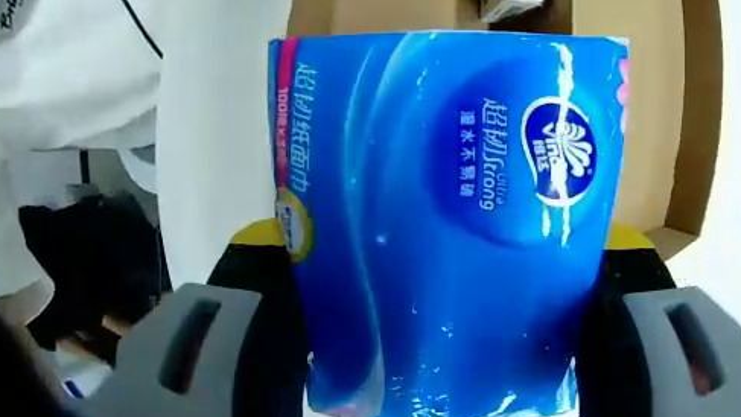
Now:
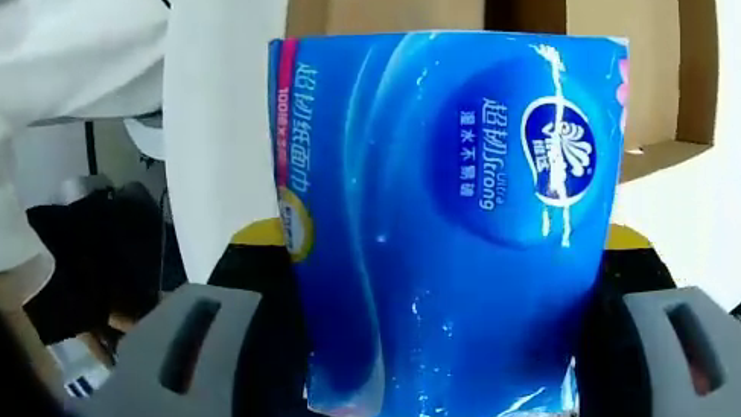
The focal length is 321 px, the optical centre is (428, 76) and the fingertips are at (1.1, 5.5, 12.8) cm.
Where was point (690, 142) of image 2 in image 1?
[682, 231]
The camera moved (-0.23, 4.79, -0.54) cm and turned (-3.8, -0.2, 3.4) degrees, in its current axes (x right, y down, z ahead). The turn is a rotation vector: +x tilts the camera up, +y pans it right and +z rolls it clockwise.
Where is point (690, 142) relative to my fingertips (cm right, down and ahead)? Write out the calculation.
Same point in image 1: (682, 231)
Lens distortion: too large to triangulate
Depth ≈ 20.2 cm
Right of the camera ≈ 22.2 cm
Down from the camera ≈ 5.6 cm
Offset = (right, down, depth) - fingertips = (22.2, 5.6, 20.2) - (1.1, 5.5, 12.8) = (21.1, 0.1, 7.4) cm
Would closing now pinch that exact spot? no
